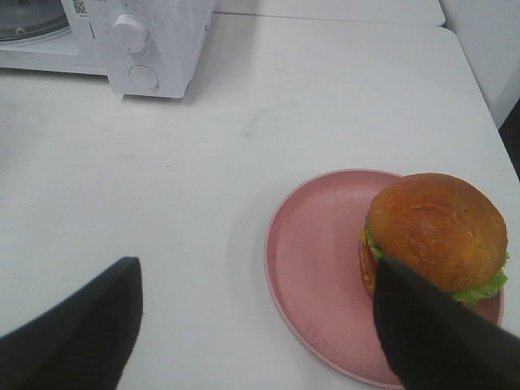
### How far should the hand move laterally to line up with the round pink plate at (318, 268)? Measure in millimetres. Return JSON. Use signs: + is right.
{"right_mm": 59}

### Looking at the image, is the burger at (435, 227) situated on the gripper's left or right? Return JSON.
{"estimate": "right"}

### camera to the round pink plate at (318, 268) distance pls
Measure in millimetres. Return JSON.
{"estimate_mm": 379}

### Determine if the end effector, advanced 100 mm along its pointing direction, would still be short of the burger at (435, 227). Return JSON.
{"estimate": true}

